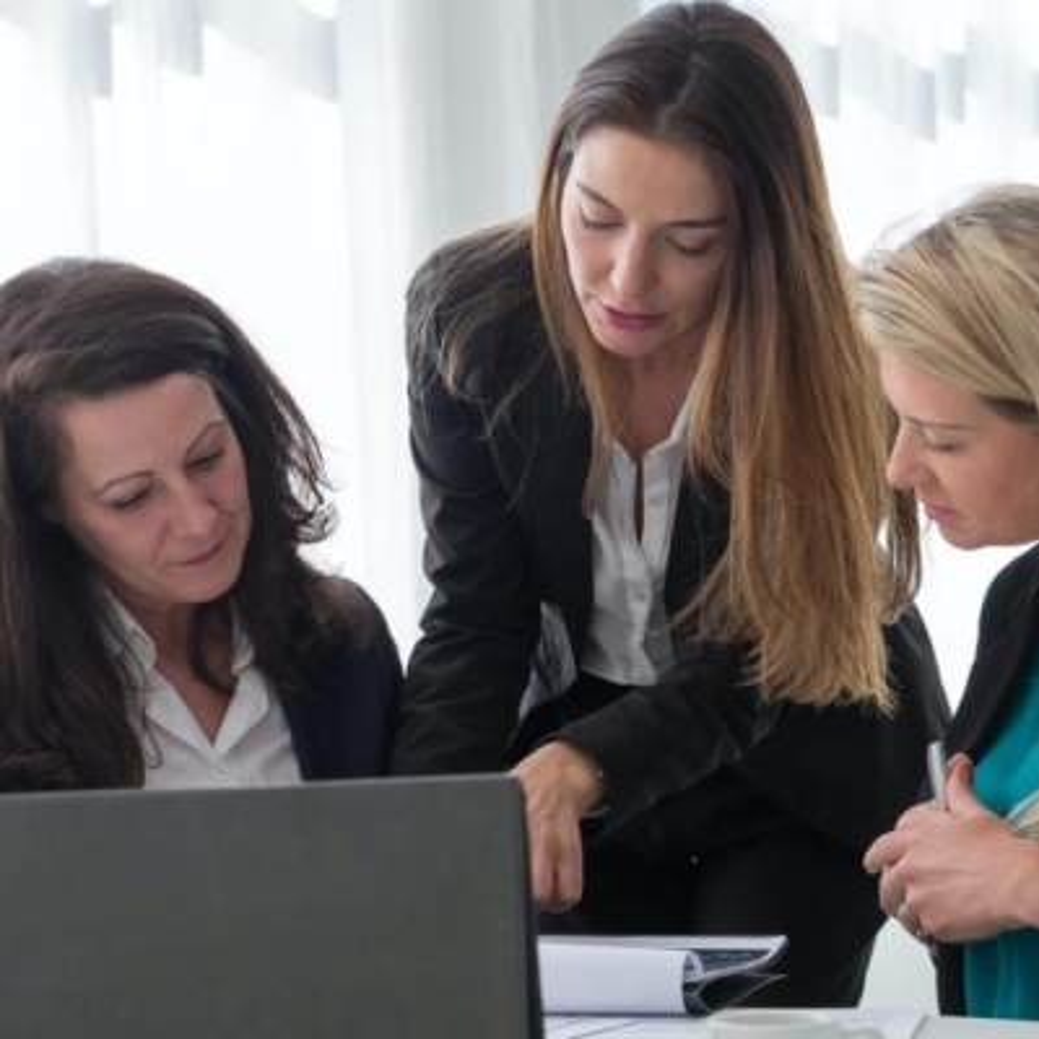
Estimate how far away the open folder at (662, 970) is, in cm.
268.1
